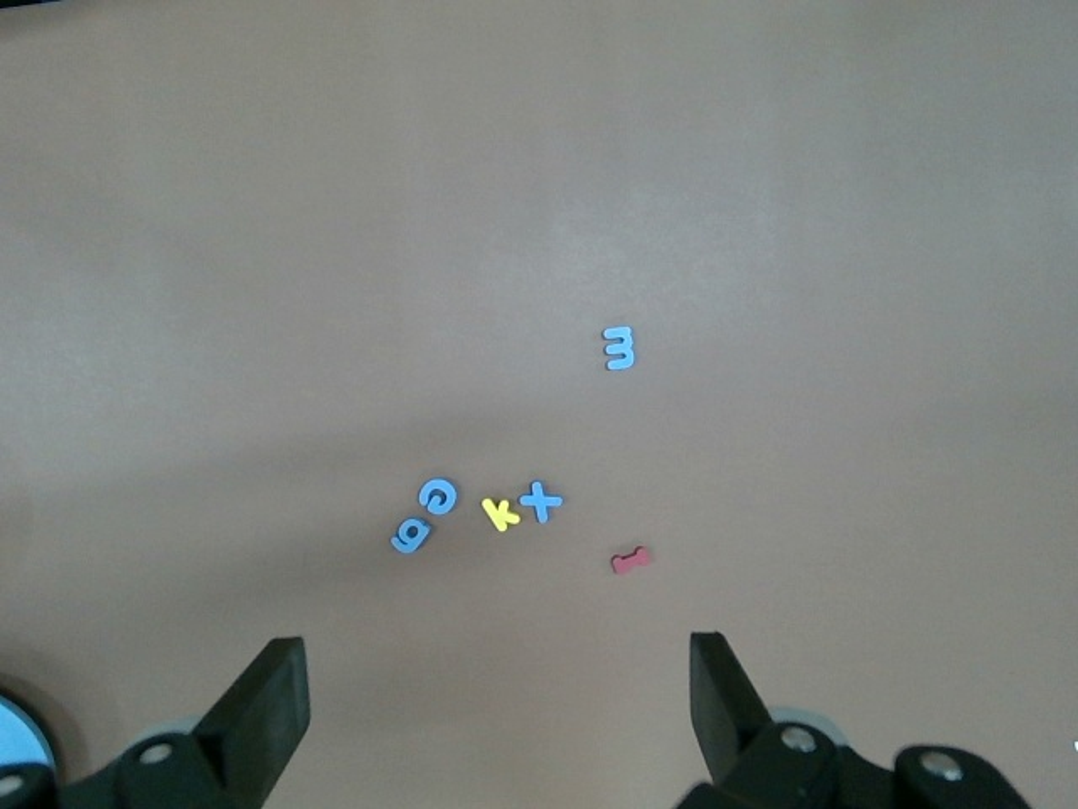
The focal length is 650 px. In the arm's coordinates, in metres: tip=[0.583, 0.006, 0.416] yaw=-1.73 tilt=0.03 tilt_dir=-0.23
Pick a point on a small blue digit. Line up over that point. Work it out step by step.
Small blue digit: pixel (619, 349)
Going straight down, the gripper lands at: (525, 431)
Gap right in the picture ≈ 0.084 m
Gap up in the picture ≈ 0.072 m
Picture right, in the arm's axes = (cos(yaw), sin(yaw)) = (cos(-1.73), sin(-1.73)) = (-0.159, -0.987)
Picture up, in the arm's axes = (-sin(yaw), cos(yaw)) = (0.987, -0.159)
Move = gap right × picture right + gap up × picture up = 0.084 × (-0.159, -0.987) + 0.072 × (0.987, -0.159) = (0.058, -0.094) m
Goal = tip + move = (0.583, 0.006) + (0.058, -0.094) = (0.641, -0.088) m
Length of the move = √(0.058² + (-0.094)²) = 0.110 m
Already lined up (within 0.02 m)? 0.110 ≥ 0.02, so no
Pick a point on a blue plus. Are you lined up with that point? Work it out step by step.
Blue plus: pixel (541, 501)
Going straight down, the gripper lands at: (525, 431)
Gap right in the picture ≈ 0.014 m
Gap up in the picture ≈ -0.063 m
Picture right, in the arm's axes = (cos(yaw), sin(yaw)) = (cos(-1.73), sin(-1.73)) = (-0.159, -0.987)
Picture up, in the arm's axes = (-sin(yaw), cos(yaw)) = (0.987, -0.159)
Move = gap right × picture right + gap up × picture up = 0.014 × (-0.159, -0.987) + (-0.063) × (0.987, -0.159) = (-0.064, -0.004) m
Goal = tip + move = (0.583, 0.006) + (-0.064, -0.004) = (0.519, 0.002) m
Length of the move = √((-0.064)² + (-0.004)²) = 0.064 m
Lined up (within 0.02 m)? 0.064 ≥ 0.02, so no
